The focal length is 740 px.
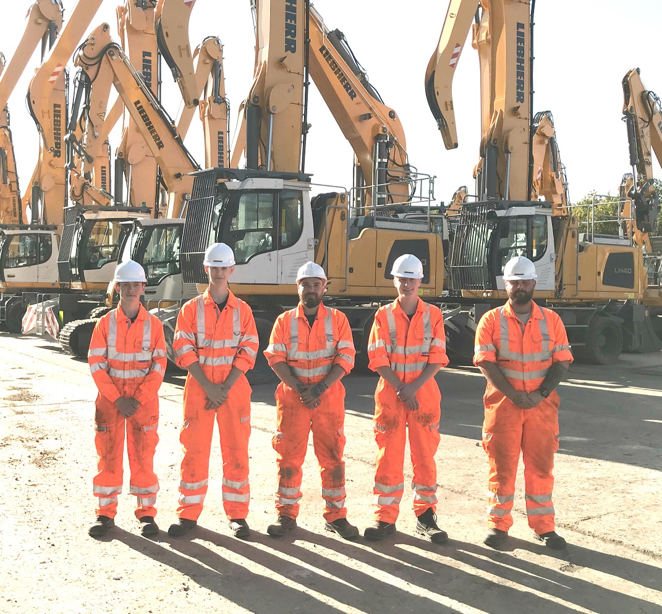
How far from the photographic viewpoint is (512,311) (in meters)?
4.90

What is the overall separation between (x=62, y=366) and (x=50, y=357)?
1.54 m

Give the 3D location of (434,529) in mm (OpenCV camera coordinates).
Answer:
(684, 1468, 4882)

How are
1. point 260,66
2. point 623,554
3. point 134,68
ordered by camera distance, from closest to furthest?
point 623,554
point 260,66
point 134,68

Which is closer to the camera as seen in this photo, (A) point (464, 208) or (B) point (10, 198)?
(A) point (464, 208)

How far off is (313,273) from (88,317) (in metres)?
11.0

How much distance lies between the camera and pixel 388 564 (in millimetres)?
4487

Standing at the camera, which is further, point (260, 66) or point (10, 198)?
point (10, 198)

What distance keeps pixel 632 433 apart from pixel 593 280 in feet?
24.5

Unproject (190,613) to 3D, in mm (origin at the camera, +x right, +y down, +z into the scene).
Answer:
(-713, 1559, 3762)

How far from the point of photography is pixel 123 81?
17.5 meters

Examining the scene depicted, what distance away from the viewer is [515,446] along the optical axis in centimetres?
477

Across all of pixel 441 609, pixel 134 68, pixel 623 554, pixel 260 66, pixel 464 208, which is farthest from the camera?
pixel 134 68

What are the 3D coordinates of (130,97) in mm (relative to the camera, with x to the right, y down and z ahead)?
(-4752, -4966, 17352)

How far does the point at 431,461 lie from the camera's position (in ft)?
16.3

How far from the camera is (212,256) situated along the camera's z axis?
202 inches

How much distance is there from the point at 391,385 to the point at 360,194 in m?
10.9

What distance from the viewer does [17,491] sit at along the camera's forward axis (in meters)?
5.78

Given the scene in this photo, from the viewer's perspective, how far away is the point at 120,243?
52.2ft

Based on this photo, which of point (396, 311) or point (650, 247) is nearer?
point (396, 311)

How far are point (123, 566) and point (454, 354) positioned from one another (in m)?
10.3

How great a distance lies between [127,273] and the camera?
5.08 metres

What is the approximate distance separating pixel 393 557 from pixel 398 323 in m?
1.50
